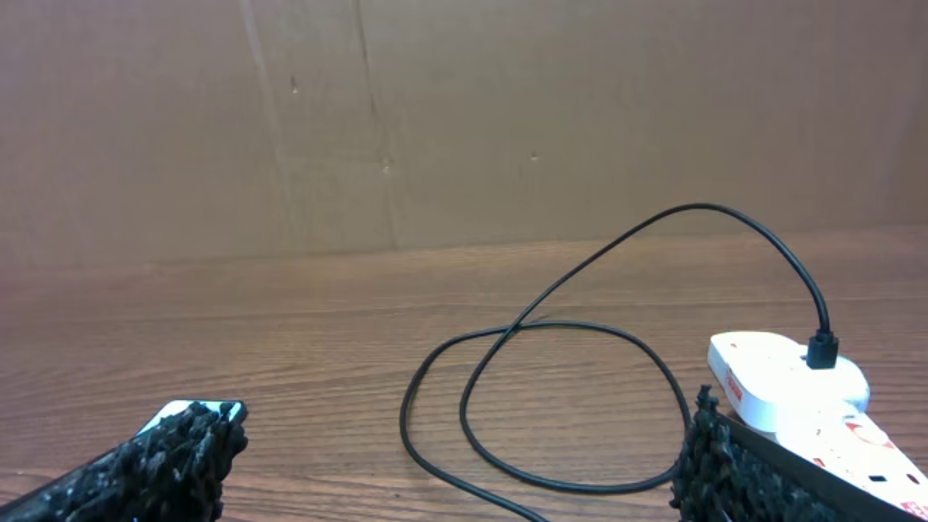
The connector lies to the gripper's right.
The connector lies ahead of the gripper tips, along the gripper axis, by 0.158 meters.
